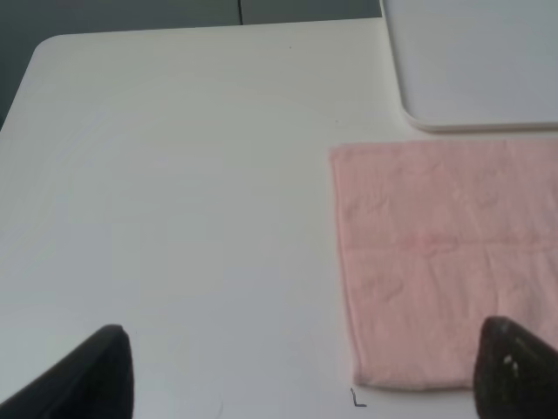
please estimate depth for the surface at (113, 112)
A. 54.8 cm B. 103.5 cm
A
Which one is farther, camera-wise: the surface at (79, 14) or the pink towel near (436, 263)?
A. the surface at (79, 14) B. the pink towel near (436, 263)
A
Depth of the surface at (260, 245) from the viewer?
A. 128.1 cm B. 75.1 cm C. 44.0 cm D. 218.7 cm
C
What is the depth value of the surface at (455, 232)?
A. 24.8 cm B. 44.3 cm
B
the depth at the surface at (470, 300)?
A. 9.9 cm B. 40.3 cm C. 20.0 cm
B
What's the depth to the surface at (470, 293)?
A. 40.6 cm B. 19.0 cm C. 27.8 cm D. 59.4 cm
A
